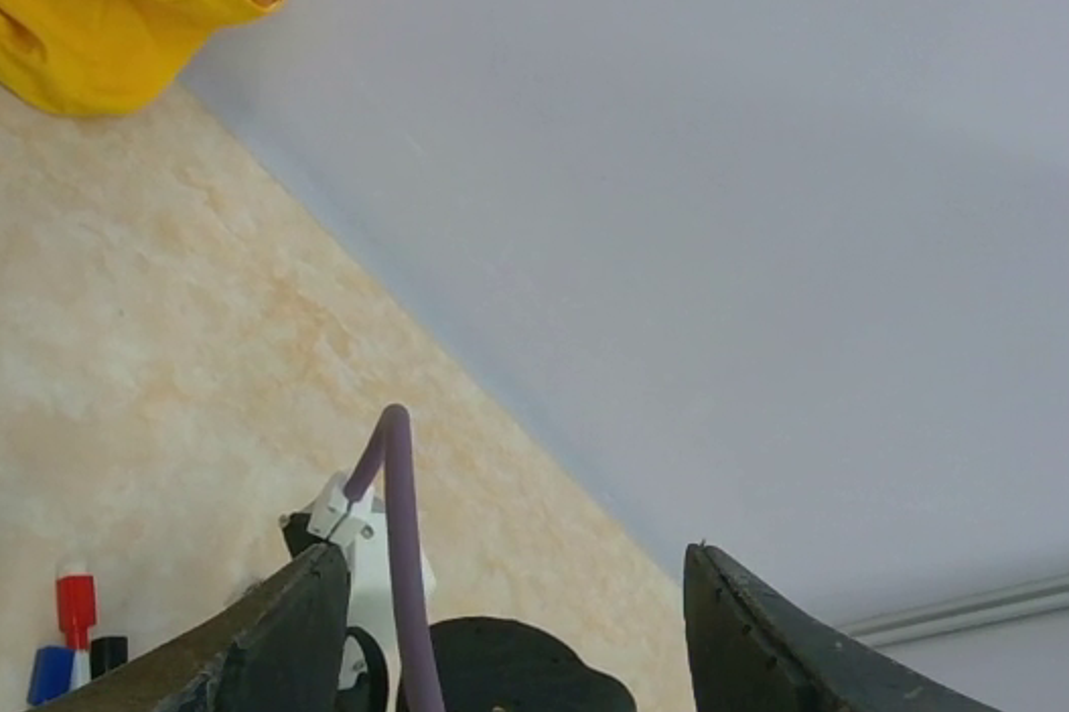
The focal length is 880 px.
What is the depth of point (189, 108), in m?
0.57
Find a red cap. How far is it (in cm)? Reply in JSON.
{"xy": [78, 601], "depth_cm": 39.7}
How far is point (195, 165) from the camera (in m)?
0.56
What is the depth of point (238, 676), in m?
0.09
